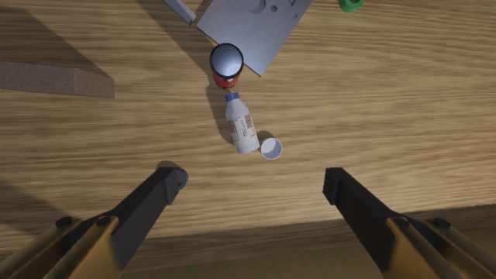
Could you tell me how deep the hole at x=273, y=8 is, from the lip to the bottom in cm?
1.1 cm
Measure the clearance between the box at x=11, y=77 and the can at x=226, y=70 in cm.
20.4 cm
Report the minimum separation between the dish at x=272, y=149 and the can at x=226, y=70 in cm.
14.1 cm
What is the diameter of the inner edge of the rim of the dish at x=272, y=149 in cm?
4.9 cm
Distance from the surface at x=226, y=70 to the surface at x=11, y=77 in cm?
31.8 cm
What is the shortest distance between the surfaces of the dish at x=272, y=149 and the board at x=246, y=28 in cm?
14.0 cm
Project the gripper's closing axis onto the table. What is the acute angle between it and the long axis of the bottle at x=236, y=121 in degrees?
72 degrees
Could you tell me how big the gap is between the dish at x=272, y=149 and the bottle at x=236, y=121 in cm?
0.8 cm
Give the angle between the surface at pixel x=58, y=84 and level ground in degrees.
0 degrees
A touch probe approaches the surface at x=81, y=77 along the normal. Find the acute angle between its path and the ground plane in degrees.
0 degrees
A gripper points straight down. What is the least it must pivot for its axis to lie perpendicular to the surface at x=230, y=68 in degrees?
0 degrees
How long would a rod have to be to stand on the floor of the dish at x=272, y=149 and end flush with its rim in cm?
1.2 cm
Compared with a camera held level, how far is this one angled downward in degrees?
79 degrees
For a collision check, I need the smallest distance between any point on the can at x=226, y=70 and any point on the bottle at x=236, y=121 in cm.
1.4 cm
